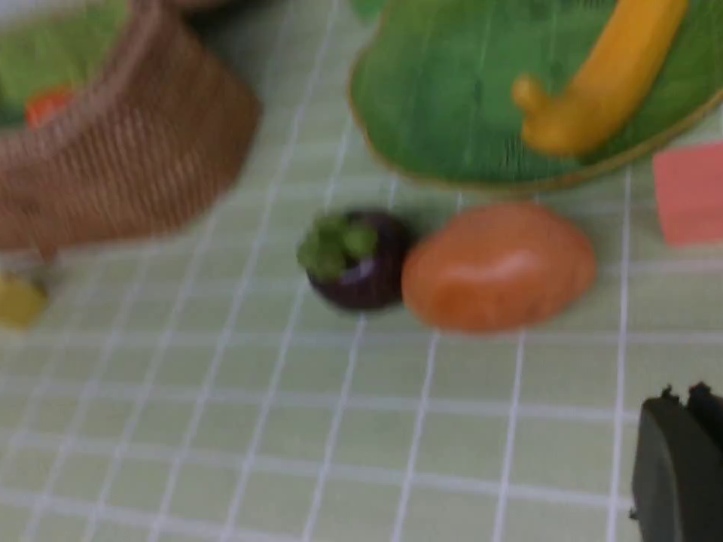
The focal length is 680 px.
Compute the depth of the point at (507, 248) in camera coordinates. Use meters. 0.300 m
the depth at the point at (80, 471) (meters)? 0.456 m
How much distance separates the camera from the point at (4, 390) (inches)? 21.6 in
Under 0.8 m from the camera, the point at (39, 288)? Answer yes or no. yes
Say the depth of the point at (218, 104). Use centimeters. 50.9 cm
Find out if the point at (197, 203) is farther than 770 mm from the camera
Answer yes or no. no
